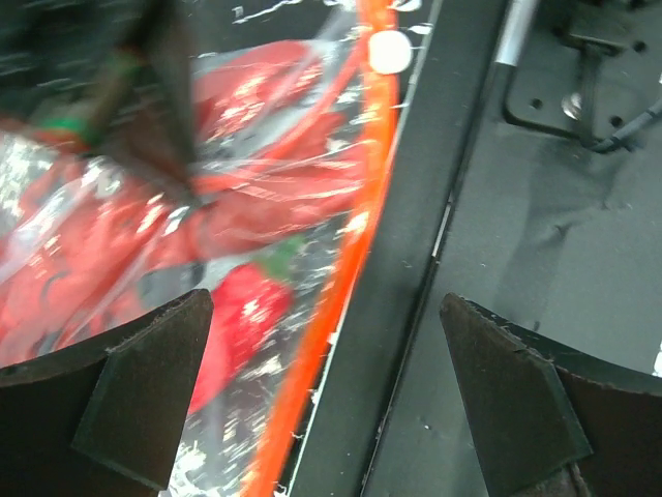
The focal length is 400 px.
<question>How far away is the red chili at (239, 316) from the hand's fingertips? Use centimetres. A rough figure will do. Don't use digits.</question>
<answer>eleven centimetres</answer>
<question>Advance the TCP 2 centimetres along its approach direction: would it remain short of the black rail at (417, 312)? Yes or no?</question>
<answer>yes</answer>
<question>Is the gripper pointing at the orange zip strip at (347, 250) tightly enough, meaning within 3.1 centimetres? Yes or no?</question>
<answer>no</answer>
